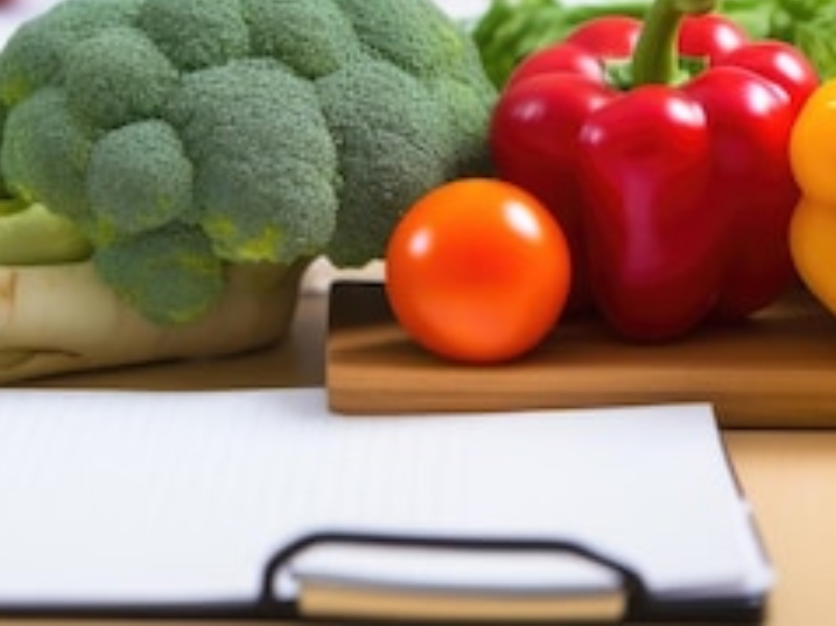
<question>How about the cherry tomato at pixel (x=477, y=271), does it exceed 3 centimetres across? Return a boolean.</question>
<answer>True</answer>
<question>What width must the gripper clear to close on the red bell pepper at pixel (x=662, y=159)? Tell me briefly.</question>
<answer>Probably around 8.4 centimetres.</answer>
<question>What's the 3D distance the cherry tomato at pixel (x=477, y=271) to the red bell pepper at pixel (x=662, y=159)? Tell me briefly.</question>
<answer>6.1 centimetres or so.</answer>
